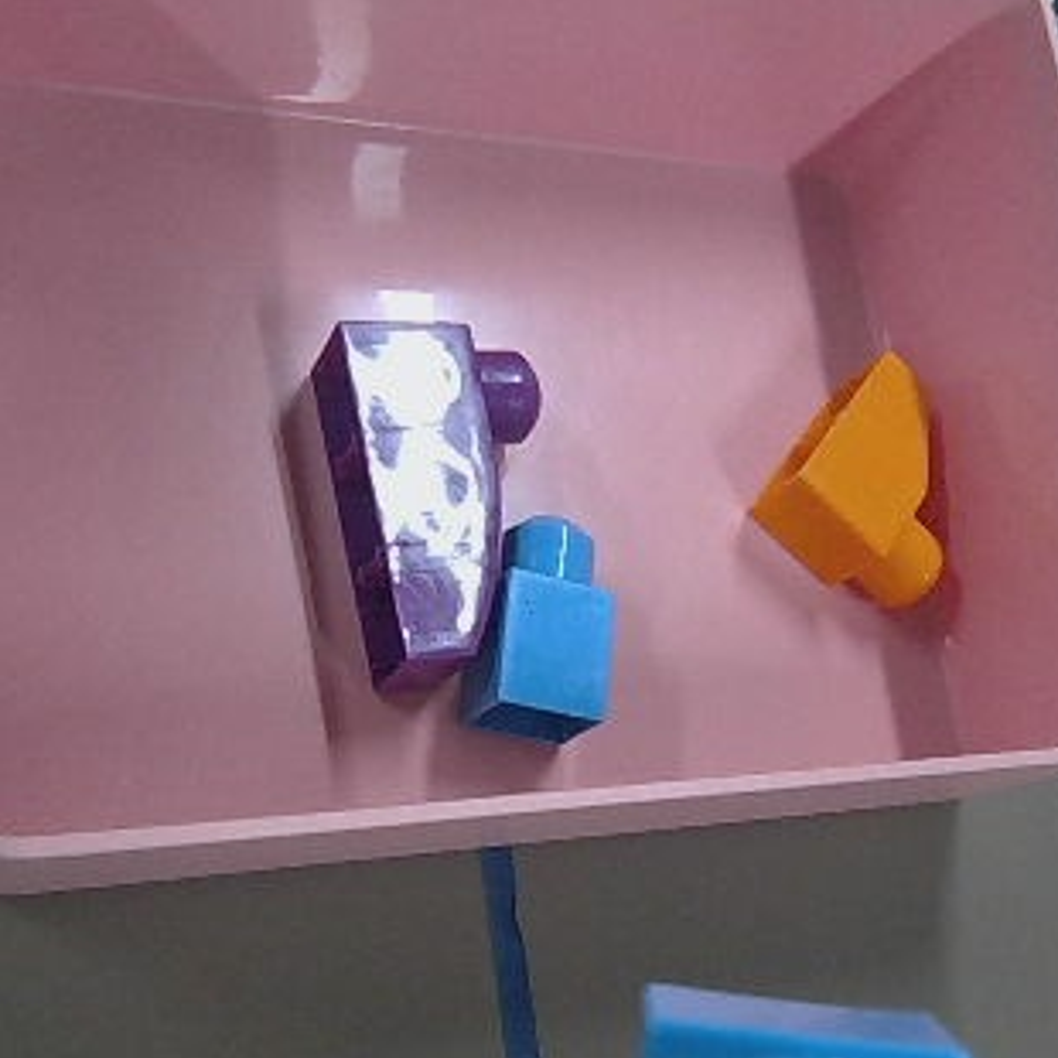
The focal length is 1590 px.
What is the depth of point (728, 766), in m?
0.476
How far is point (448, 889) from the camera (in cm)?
43.0
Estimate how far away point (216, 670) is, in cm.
41.6
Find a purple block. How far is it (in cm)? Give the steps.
Position in the image: (414, 407)
Opposite edges: (424, 325), (424, 684)
Size in the image = 684 − 325 = 359 px
Real size ≈ 9.8 cm
Depth = focal length × real size / size in the image = 1590 × 9.8 / 359 = 43.4 cm
